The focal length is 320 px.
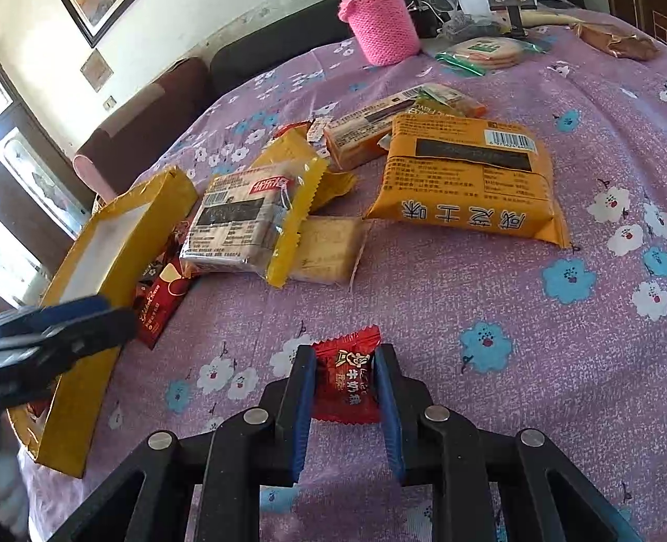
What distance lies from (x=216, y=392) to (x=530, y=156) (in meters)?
0.204

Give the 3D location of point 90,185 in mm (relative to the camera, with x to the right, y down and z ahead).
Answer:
(-1122, -396, 1127)

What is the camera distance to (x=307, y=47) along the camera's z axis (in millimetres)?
1220

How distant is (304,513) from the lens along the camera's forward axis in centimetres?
9.7

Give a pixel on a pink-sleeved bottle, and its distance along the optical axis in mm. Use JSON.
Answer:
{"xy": [381, 19], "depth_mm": 295}

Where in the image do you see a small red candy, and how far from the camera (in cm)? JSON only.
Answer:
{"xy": [346, 377], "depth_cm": 11.0}

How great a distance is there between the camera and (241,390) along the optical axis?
14.8 cm

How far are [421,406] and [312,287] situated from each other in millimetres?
100

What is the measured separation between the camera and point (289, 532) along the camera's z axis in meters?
0.093

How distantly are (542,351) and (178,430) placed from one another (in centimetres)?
18.1

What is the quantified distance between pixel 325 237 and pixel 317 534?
141 mm

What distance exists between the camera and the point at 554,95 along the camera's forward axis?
0.179 m

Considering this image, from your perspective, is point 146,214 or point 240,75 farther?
point 240,75

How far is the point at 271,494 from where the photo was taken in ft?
0.351

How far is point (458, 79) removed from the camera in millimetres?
241

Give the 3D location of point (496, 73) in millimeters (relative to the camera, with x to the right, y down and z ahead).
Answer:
(150, -185, 229)

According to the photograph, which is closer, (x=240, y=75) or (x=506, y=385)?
(x=506, y=385)

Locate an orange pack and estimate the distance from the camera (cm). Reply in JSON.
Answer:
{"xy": [469, 174], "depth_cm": 13.3}

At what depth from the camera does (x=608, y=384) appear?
77mm
